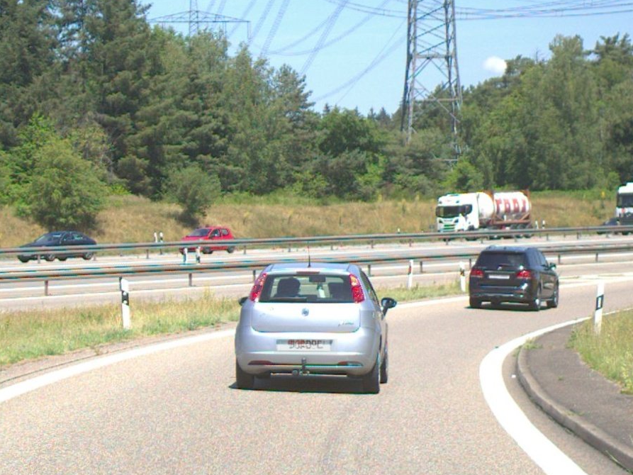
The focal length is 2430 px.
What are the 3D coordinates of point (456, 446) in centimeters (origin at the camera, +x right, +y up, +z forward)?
(117, -174, 2036)

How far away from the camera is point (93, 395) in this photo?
25.6 meters

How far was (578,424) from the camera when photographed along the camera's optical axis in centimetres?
2352

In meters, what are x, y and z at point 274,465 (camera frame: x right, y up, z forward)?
(-0.31, -1.69, 18.08)

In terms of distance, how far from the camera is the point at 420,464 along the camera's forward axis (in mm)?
18558

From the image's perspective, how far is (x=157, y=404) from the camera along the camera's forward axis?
2473cm

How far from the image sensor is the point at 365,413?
2425 centimetres

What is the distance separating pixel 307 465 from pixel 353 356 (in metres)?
8.26

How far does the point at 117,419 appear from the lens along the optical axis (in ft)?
73.3

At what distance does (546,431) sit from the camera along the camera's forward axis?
22554 millimetres

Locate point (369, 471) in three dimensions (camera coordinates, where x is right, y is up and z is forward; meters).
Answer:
(0.39, -1.71, 17.89)

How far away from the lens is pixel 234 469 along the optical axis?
17573 mm

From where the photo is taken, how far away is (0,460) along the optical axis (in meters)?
17.9

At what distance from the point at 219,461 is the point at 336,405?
7.05 m
